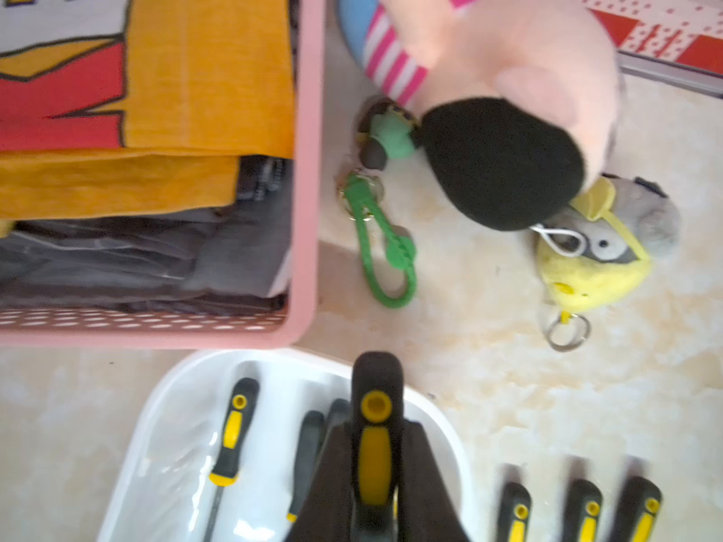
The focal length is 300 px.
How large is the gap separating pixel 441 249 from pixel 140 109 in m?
0.18

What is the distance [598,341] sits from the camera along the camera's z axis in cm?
21.4

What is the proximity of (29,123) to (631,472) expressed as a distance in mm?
384

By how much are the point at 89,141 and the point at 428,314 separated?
0.644 ft

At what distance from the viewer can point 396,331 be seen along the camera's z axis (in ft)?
0.70

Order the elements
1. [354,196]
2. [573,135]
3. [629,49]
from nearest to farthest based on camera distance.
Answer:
1. [573,135]
2. [354,196]
3. [629,49]

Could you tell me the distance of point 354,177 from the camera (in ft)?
0.69

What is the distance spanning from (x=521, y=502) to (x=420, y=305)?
0.440 feet

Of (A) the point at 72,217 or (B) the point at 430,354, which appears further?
(B) the point at 430,354

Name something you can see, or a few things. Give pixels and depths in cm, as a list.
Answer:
- storage box [155, 407]: 15.7 cm

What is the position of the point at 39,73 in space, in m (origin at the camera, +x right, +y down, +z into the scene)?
(-0.135, -0.077, 0.131)

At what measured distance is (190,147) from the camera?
12.6 centimetres

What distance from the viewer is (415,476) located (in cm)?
6.9

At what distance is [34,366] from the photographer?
8.45 inches

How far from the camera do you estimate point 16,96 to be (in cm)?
13.0

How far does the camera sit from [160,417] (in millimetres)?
163

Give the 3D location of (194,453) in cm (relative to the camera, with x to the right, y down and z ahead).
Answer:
(-11.0, 11.3, 20.7)

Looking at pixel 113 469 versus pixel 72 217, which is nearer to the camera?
pixel 72 217
